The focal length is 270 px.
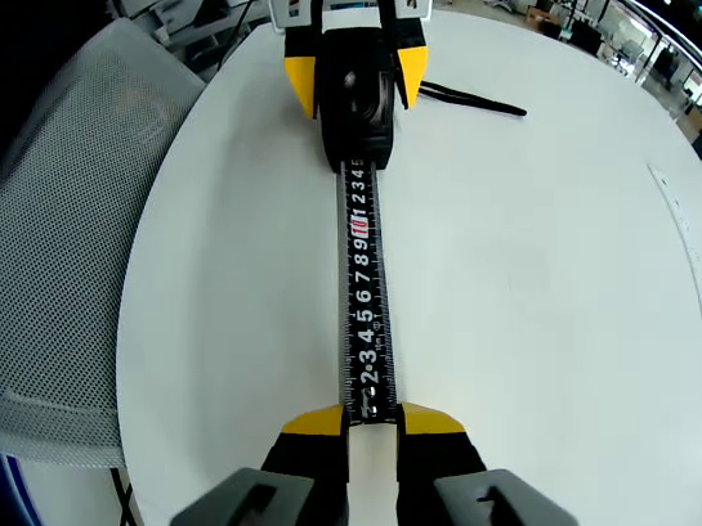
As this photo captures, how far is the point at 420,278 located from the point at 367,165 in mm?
77

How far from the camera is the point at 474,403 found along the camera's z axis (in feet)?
0.379

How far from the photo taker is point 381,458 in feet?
0.360

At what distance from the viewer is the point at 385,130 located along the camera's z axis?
0.482 ft

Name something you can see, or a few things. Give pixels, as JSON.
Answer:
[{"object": "thin black cord", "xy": [474, 99]}]

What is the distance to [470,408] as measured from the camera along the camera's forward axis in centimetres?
11.5

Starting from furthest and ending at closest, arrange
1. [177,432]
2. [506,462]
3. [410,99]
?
[410,99], [177,432], [506,462]

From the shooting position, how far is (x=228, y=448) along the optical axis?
0.380ft

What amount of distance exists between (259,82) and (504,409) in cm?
36.1

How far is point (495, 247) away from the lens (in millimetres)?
147

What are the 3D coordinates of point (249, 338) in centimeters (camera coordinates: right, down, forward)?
(-5.7, 4.1, 13.9)

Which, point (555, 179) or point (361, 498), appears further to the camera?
point (555, 179)

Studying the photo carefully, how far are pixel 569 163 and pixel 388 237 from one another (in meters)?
0.186

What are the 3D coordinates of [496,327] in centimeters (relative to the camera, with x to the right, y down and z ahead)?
(7.8, 3.4, 12.9)

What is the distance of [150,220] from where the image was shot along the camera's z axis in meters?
0.183

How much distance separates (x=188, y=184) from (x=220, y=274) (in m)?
0.098

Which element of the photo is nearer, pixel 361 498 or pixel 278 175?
pixel 361 498

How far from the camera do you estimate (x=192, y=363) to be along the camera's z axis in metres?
0.136
